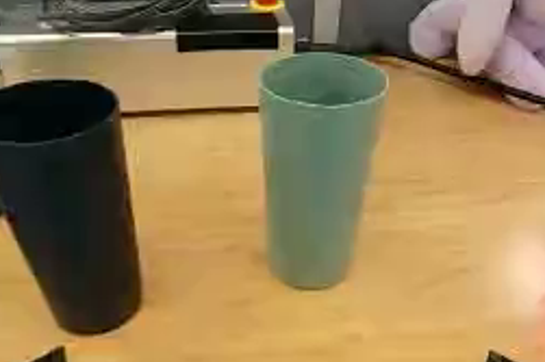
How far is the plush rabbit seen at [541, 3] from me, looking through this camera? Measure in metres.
0.611 meters
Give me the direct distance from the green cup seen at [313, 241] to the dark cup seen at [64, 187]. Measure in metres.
0.178 meters
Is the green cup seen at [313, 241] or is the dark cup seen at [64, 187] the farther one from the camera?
the green cup
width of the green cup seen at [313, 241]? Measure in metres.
0.070 meters
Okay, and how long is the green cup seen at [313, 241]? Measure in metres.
0.178 meters
